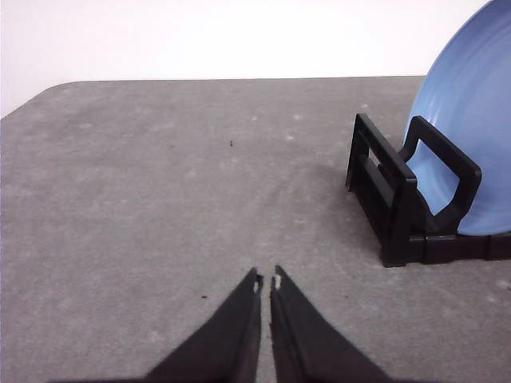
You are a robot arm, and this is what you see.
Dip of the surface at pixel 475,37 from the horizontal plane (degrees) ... 87
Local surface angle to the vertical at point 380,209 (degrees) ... 1
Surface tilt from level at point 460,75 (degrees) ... 73
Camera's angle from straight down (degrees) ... 56
